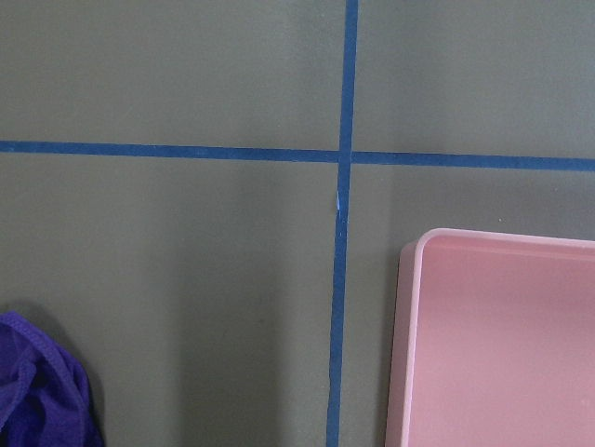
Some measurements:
**Question:** What's the camera depth reading for pixel 326,363? Give it in cm. A rough figure will do. Answer in JSON.
**Answer:** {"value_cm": 35}

**Question:** does pixel 238,85 sit further than 24 cm away from the lens
Answer in JSON.
**Answer:** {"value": true}

**Question:** depth of pixel 337,25 relative to pixel 409,345, how much more
Give it in cm. A rough figure will do. Answer in JSON.
**Answer:** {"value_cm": 11}

**Question:** distance from camera to pixel 395,210? Give it in cm. A rough figure will do. Answer in JSON.
**Answer:** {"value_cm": 35}

**Question:** Depth estimate for pixel 188,108, please. Give it in cm. A rough figure will do. Answer in JSON.
**Answer:** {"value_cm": 37}

**Question:** What distance separates pixel 205,269 from the camera? Give it in cm. A rough figure will do. Answer in JSON.
**Answer:** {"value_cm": 36}

**Question:** Estimate the true distance between pixel 188,108 and pixel 409,345. Give it in cm. A rough figure will do. Answer in JSON.
**Answer:** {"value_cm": 26}

